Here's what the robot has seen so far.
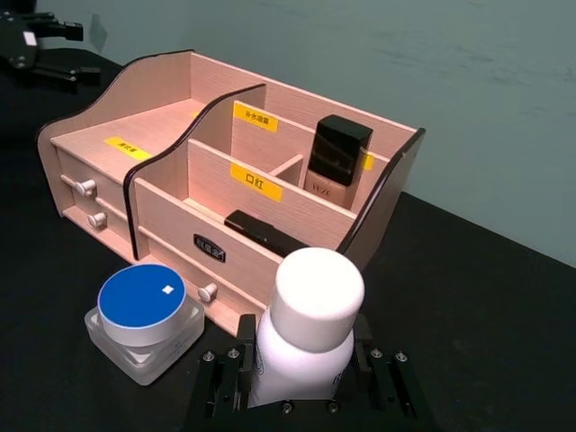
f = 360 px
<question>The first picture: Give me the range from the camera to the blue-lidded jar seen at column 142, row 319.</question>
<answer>0.213m.</answer>
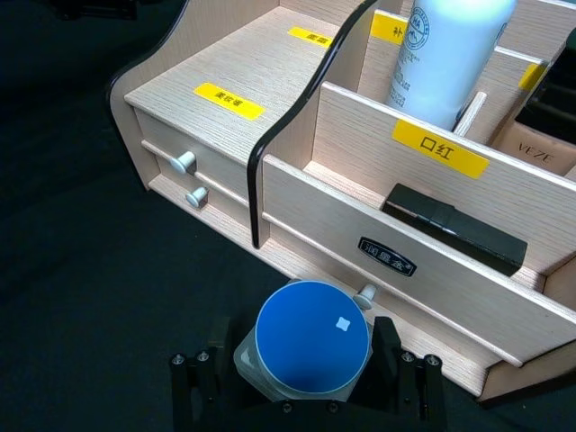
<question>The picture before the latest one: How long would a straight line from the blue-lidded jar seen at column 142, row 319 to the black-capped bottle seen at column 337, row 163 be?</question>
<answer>0.169m.</answer>
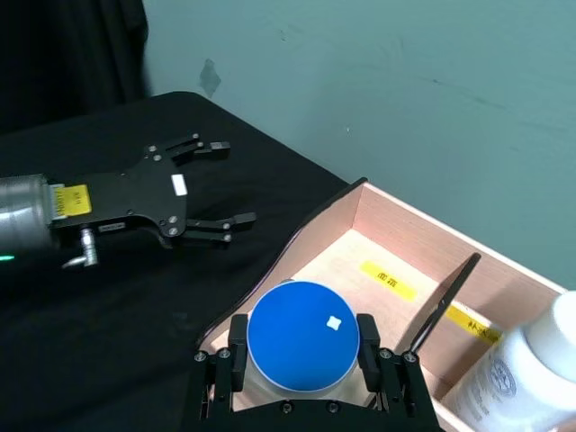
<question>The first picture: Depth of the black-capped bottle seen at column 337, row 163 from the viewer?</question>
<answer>0.265m.</answer>
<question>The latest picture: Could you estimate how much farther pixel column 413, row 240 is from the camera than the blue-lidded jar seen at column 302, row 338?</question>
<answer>0.153m.</answer>
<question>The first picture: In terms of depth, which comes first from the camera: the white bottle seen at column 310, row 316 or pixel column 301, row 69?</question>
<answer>The white bottle seen at column 310, row 316.</answer>
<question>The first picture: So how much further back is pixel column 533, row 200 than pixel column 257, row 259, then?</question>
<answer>0.189m.</answer>
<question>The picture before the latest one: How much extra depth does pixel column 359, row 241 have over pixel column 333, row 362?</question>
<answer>0.024m.</answer>
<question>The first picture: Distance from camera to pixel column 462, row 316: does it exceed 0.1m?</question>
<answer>Yes.</answer>
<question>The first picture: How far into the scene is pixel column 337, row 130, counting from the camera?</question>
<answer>0.253m.</answer>
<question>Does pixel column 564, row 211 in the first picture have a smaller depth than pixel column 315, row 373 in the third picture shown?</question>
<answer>No.</answer>
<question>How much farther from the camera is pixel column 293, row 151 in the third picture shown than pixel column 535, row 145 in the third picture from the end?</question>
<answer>0.213m.</answer>
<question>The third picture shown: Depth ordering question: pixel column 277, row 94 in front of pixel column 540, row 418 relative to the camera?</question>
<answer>No.</answer>
